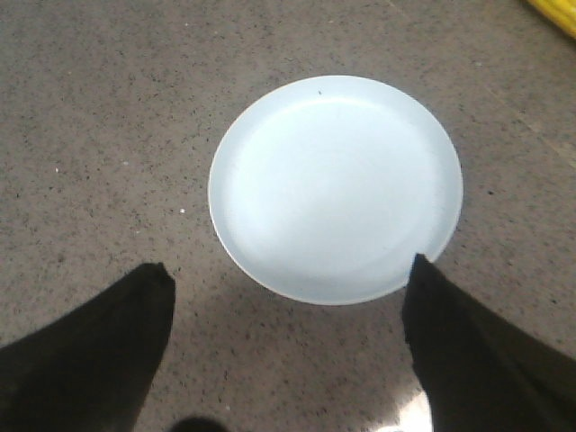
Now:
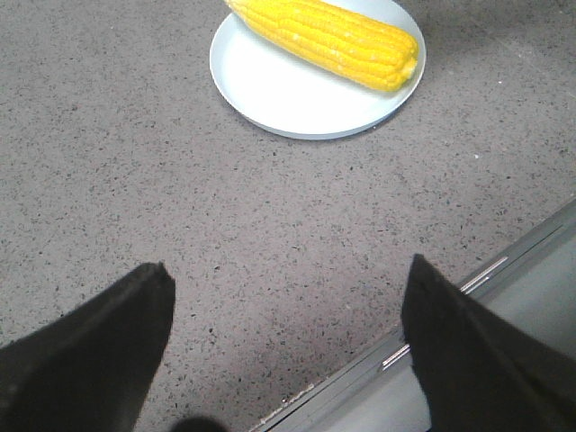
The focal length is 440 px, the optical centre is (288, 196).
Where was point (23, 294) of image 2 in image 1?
out of view
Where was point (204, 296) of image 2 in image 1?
out of view
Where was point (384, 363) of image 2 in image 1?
out of view
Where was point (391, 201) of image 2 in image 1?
hidden
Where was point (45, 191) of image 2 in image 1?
hidden
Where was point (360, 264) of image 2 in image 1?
out of view
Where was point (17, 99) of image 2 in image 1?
out of view
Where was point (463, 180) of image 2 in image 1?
hidden
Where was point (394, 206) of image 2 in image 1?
hidden
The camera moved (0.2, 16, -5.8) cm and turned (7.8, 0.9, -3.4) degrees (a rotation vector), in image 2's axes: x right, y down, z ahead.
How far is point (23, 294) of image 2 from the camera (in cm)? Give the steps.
Same point in image 1: out of view, so can't triangulate
Estimated depth ≈ 30.3 cm
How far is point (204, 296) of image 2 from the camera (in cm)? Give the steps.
Same point in image 1: out of view, so can't triangulate
Estimated depth ≈ 29.6 cm
